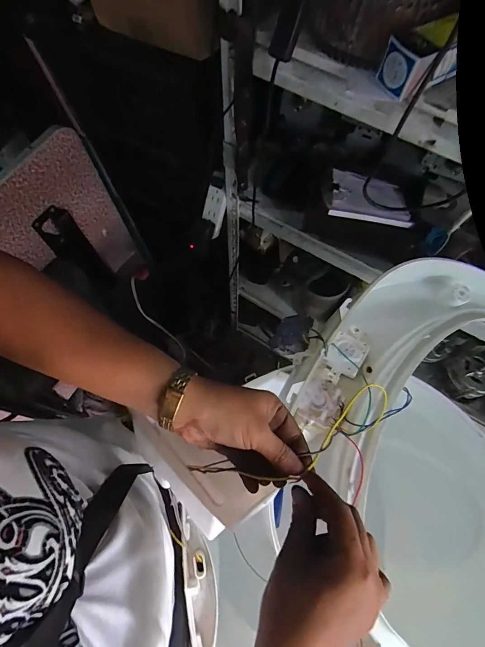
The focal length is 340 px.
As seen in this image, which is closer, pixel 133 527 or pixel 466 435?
pixel 133 527

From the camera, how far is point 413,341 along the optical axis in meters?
0.524

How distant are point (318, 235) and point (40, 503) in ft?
1.927

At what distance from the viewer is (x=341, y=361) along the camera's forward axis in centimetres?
51.4

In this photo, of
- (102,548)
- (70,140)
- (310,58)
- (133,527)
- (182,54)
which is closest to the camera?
(102,548)

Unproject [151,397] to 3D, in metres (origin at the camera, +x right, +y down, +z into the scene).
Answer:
(-0.073, 0.060, 0.276)

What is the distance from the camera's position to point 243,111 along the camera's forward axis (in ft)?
1.588

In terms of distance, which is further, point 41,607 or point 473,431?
point 473,431

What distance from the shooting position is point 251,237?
2.996ft

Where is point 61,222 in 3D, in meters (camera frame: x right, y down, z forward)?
(-0.352, -0.196, 0.666)

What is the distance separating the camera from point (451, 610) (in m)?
0.526

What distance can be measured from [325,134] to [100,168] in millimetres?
567

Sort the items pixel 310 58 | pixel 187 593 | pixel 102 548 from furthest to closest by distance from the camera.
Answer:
pixel 187 593, pixel 310 58, pixel 102 548

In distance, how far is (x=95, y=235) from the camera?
76.9 cm

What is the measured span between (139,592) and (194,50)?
0.674 m

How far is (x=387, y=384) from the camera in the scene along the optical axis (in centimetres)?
49.6

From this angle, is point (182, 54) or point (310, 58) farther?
point (182, 54)

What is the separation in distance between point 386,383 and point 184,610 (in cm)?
40.6

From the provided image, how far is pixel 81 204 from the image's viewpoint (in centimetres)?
70.1

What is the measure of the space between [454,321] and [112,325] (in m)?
0.493

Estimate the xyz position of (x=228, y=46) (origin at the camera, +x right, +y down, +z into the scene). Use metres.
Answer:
(-0.018, -0.342, 0.423)

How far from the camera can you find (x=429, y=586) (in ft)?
1.938

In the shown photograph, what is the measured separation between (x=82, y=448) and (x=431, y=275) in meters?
0.561
